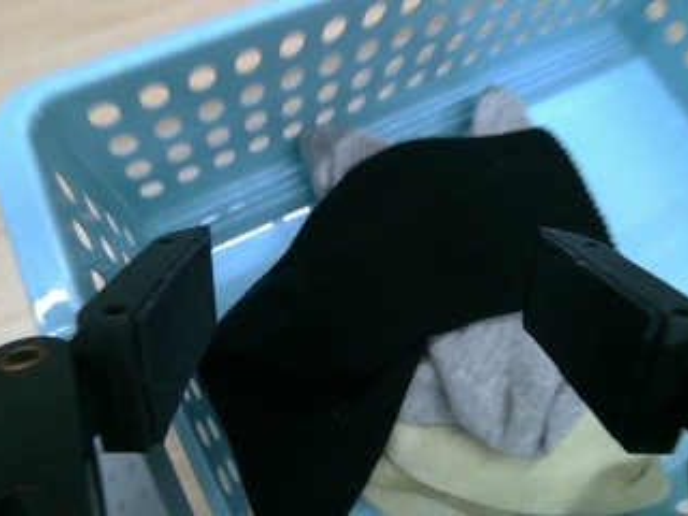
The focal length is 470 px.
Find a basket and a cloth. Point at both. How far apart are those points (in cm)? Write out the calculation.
Basket: pixel (145, 147), depth ≈ 15.5 cm
Cloth: pixel (405, 263), depth ≈ 16.6 cm
Gap across the image ≈ 9.6 cm
Depth gap = 16.6 - 15.5 = 1.1 cm
Total distance = √(gap across the image² + depth gap²) = √(9.6² + 1.1²) = 9.7 cm
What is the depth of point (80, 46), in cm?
21.9
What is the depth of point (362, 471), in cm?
15.0
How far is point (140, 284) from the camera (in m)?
0.08
